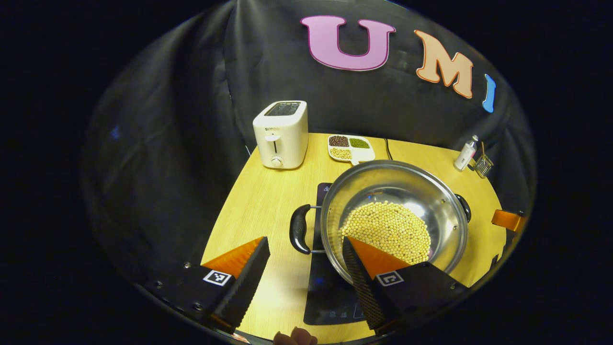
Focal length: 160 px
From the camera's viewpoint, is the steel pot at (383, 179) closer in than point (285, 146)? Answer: Yep
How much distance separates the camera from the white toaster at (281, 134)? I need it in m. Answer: 0.356
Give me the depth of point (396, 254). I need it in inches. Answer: 8.2
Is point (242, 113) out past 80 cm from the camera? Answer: Nope
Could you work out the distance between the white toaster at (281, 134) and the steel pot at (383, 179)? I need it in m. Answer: 0.260
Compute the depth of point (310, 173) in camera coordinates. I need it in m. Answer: 0.428
